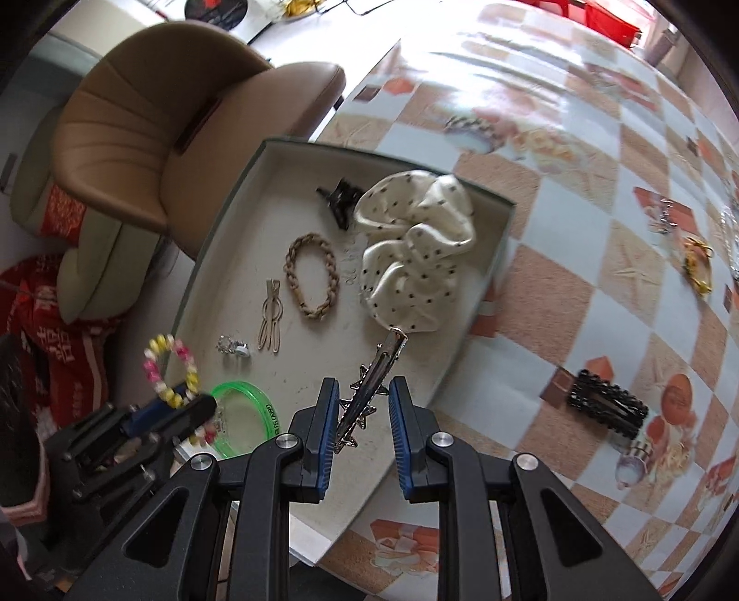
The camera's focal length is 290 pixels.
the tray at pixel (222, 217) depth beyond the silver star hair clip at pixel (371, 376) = 8.8 centimeters.
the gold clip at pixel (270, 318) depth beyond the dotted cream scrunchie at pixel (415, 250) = 6.8 centimeters.
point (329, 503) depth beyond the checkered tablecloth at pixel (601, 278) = 4.3 centimeters.
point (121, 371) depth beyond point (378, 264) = 104.1 centimeters.
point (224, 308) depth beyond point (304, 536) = 5.2 centimeters.
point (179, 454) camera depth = 20.2 centimeters.
